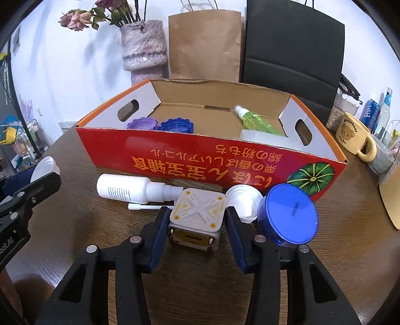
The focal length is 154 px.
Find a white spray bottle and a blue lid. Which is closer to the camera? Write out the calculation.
White spray bottle: pixel (135, 191), depth ≈ 13.9 cm
Blue lid: pixel (176, 125), depth ≈ 23.5 cm
Compare the depths: 13.9 < 23.5
Answer: white spray bottle
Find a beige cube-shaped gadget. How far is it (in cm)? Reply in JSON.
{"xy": [196, 217], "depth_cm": 10.9}
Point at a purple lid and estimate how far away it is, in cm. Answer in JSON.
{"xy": [142, 124], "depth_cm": 23.5}
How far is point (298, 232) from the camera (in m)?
0.102
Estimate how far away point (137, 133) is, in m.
0.131
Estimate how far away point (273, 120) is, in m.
0.300
